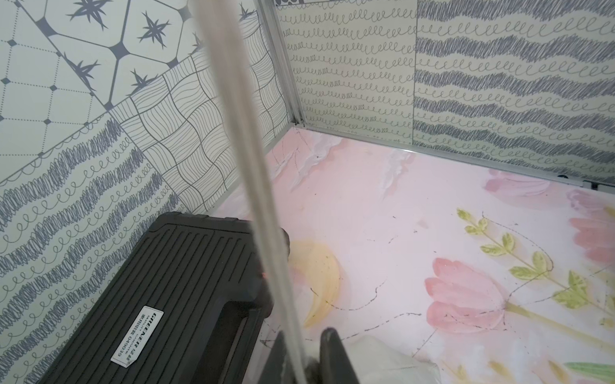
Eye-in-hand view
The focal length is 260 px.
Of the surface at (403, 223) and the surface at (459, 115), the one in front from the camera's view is the surface at (403, 223).
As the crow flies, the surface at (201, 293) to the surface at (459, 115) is 56.6 centimetres.
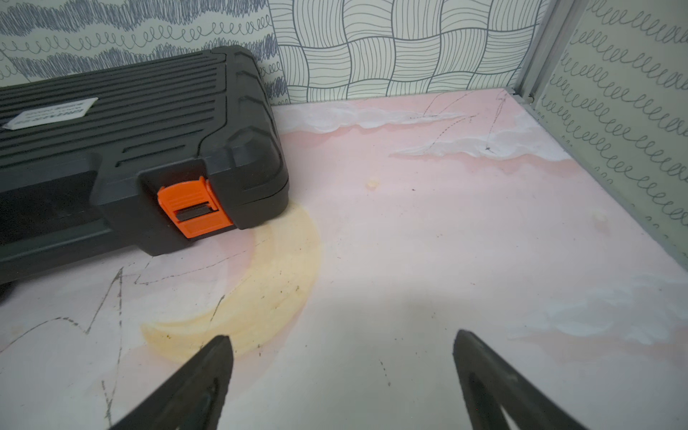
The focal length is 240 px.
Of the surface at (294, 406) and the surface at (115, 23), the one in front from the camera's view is the surface at (294, 406).
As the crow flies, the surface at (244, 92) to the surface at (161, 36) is 23.7 centimetres.
